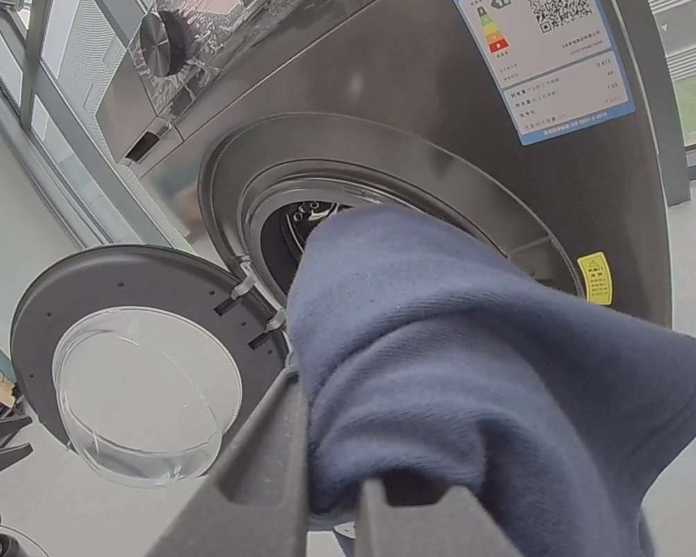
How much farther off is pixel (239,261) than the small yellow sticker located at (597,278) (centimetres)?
Just about 28.3 centimeters.

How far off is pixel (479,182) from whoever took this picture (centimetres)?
23.0 centimeters, roughly.

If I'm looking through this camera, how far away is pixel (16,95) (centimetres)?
Around 233.5 centimeters.

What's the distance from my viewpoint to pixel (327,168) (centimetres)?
29.2 centimeters.

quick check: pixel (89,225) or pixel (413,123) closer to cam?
That would be pixel (413,123).

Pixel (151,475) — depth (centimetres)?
I'd estimate 50.2 centimeters.

